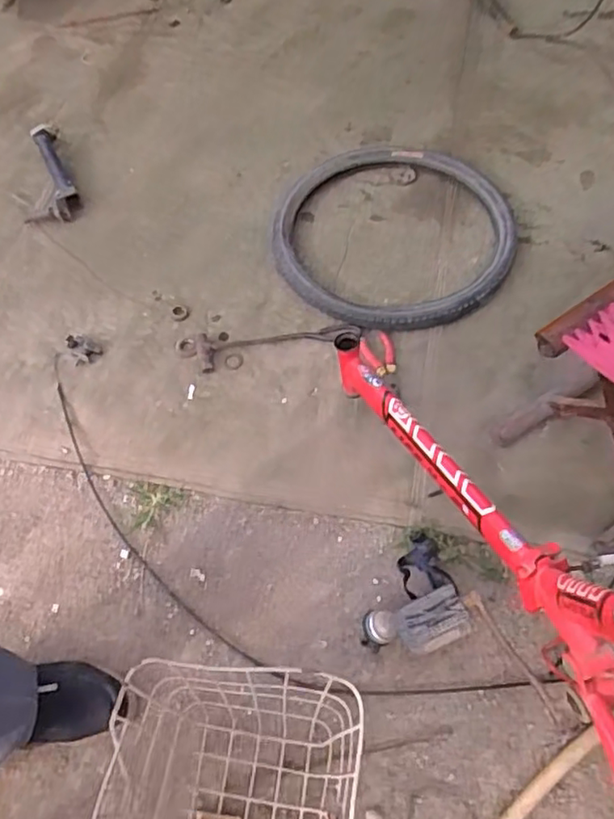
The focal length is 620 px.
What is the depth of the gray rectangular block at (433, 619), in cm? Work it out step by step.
Edges: (398, 637), (464, 604)
Actual size ≈ 10.1 cm
Apparent size = √((464 − 398)² + (637 − 604)²) = 74 px
Distance = focal length × actual size / apparent size = 620 × 10.1 / 74 = 84.6 cm
